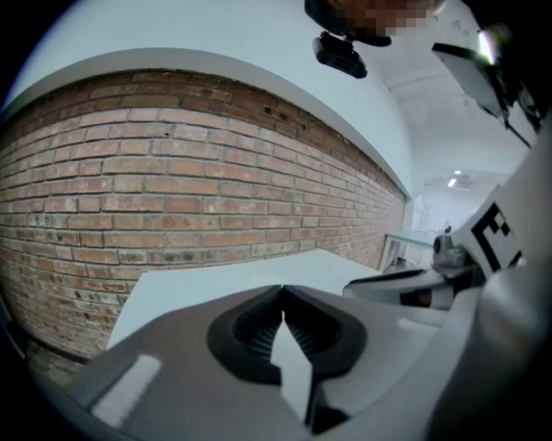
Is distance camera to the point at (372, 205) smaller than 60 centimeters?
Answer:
No.
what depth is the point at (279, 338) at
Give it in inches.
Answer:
7.9 inches.
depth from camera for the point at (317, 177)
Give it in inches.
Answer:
24.3 inches.
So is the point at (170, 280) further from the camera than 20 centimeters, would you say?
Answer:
Yes.
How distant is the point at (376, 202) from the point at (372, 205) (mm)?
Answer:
118 millimeters.
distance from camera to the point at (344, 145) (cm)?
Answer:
70.1 centimeters.
